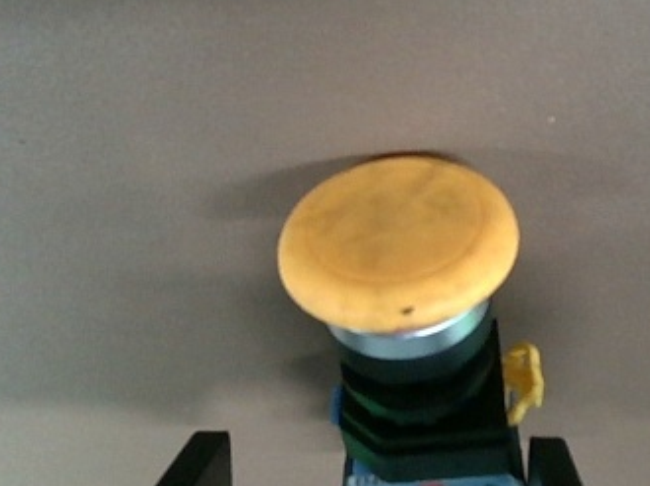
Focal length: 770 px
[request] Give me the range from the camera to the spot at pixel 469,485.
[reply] roughly 14.3 centimetres
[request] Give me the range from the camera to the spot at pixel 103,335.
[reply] roughly 17.0 centimetres
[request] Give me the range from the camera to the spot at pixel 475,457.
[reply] roughly 13.8 centimetres
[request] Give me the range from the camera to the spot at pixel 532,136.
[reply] roughly 12.9 centimetres
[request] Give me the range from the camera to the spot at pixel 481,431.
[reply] roughly 13.5 centimetres
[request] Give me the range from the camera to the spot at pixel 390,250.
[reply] roughly 11.9 centimetres
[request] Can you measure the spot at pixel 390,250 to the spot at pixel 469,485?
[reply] roughly 5.4 centimetres
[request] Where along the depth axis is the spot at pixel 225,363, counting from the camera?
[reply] roughly 17.2 centimetres
